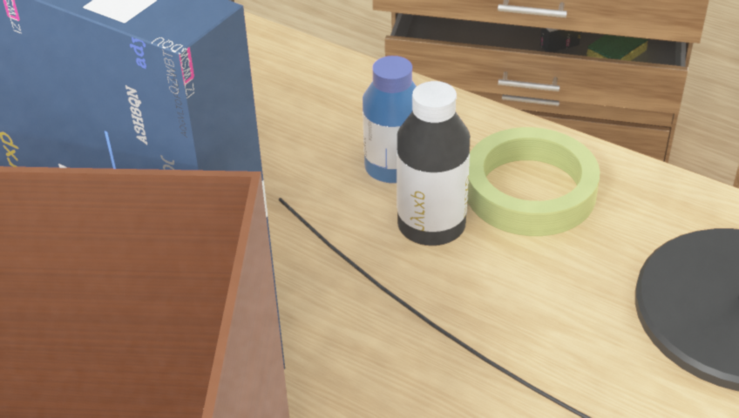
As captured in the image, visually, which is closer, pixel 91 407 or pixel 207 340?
pixel 207 340

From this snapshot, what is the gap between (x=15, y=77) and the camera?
611mm

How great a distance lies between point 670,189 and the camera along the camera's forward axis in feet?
2.841

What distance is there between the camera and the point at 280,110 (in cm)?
95.3

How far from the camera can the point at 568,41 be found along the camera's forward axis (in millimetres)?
2205

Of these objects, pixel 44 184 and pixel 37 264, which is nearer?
pixel 44 184

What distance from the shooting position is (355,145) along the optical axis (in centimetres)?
91.5

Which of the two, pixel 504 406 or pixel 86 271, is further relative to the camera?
pixel 504 406

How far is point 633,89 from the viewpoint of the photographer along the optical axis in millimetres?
2038

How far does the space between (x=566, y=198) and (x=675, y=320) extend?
130 millimetres

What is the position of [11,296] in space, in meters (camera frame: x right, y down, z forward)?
(-0.202, 0.049, 0.621)

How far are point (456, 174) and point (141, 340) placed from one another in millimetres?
262

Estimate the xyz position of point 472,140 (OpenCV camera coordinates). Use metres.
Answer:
(0.086, -0.057, 0.916)

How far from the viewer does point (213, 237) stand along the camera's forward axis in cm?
58.1

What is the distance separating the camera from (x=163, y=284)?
60.8 cm

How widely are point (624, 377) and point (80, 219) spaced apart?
37.0cm

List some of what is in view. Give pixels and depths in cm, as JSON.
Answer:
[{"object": "bottle", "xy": [386, 115], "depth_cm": 83.4}]

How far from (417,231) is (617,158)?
0.629 ft
